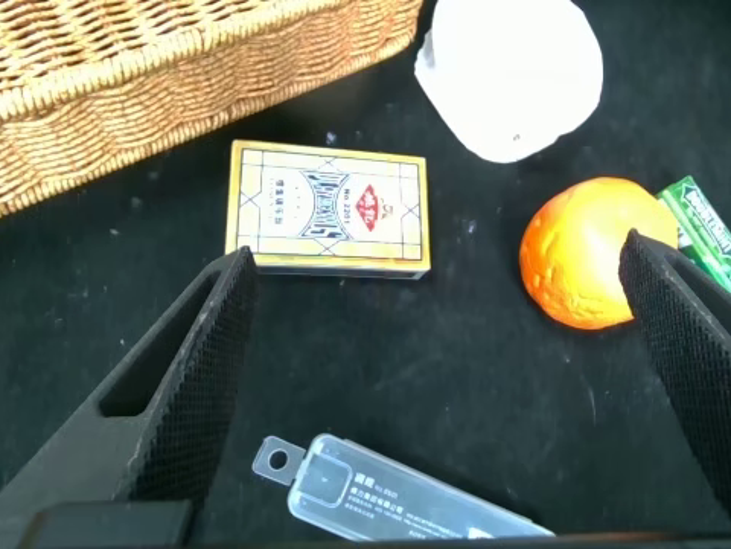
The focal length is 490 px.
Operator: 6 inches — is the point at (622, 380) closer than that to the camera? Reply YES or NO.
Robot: NO
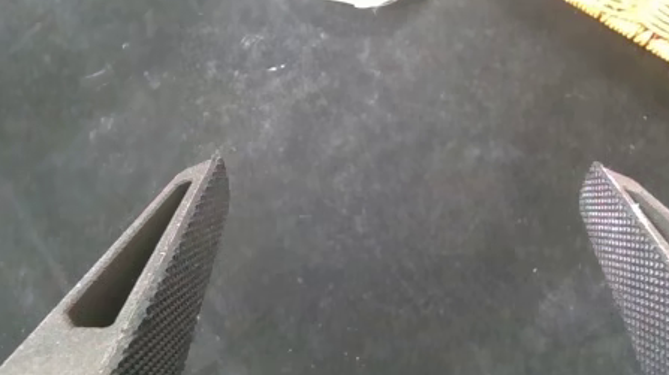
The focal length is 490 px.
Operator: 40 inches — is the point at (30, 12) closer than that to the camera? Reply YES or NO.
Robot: YES
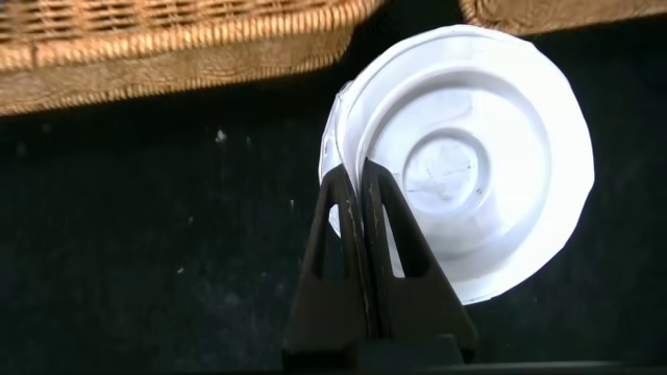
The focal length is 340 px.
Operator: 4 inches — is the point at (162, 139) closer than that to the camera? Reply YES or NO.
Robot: NO
